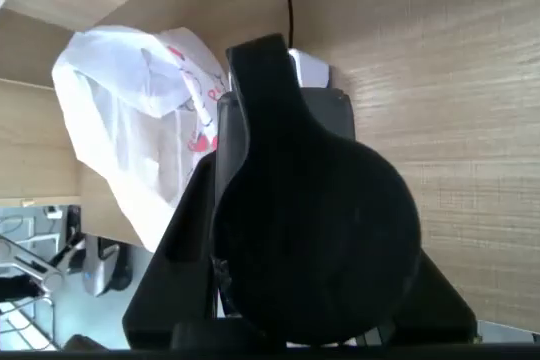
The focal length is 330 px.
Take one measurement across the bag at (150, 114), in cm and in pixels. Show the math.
Actual size ≈ 22.8 cm
Endpoints: (86, 164), (218, 63)
Size in the image = √((218 − 86)² + (164 − 63)²) = 166 px
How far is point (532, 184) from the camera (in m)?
0.250
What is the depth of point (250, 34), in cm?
43.5
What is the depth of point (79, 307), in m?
2.397
